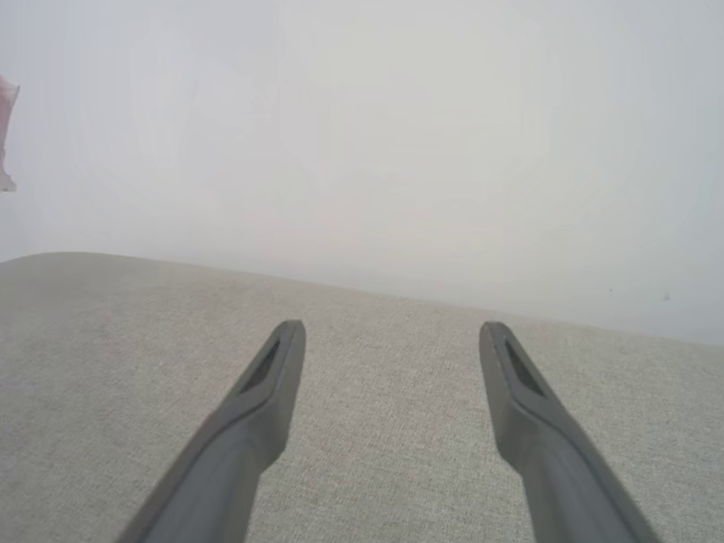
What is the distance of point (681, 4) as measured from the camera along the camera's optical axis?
15.33 inches

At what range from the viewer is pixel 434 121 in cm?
52.1

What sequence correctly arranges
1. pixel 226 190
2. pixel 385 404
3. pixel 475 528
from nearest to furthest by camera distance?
pixel 475 528
pixel 385 404
pixel 226 190

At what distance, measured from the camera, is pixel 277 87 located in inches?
22.34

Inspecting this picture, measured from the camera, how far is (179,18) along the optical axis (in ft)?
1.874

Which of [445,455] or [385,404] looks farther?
[385,404]

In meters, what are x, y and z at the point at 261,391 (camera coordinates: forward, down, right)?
(0.087, 0.023, -0.019)

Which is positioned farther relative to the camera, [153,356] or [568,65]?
[568,65]

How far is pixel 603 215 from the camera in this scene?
0.501 m

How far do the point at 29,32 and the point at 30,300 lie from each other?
1.540ft

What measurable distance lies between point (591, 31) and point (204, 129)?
1.642 feet

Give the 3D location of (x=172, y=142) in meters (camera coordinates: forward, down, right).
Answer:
(0.661, -0.189, -0.278)

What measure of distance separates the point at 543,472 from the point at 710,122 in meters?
0.516

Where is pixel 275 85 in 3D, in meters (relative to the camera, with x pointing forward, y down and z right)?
(0.567, -0.237, -0.110)

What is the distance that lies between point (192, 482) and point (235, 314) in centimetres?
35.1

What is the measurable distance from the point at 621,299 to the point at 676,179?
0.515ft

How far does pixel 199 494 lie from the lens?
68 millimetres

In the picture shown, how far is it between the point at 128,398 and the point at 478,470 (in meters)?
0.232

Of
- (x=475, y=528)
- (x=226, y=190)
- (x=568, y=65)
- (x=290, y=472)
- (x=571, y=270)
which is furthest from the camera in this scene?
(x=226, y=190)

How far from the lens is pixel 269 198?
0.646 m

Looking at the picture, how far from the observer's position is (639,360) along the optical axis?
0.335 meters

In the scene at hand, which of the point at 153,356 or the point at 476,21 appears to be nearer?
the point at 153,356

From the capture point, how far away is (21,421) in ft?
0.973
